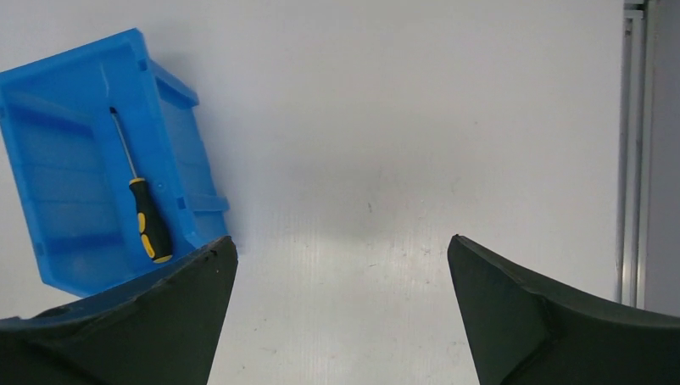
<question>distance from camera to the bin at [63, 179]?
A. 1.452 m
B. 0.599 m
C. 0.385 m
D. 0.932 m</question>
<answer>C</answer>
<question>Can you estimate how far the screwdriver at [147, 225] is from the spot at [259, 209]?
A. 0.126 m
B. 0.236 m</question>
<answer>A</answer>
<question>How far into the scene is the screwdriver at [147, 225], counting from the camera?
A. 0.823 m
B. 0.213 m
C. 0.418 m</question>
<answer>C</answer>
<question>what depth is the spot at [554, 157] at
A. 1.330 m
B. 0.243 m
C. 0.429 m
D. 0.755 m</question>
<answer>C</answer>
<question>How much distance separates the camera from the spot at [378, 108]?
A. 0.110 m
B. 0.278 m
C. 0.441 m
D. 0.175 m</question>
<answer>C</answer>
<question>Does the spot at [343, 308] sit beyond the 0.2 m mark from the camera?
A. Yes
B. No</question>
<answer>A</answer>
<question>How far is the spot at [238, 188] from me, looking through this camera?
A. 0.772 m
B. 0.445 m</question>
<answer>B</answer>
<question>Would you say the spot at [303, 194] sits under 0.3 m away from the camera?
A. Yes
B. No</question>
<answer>B</answer>
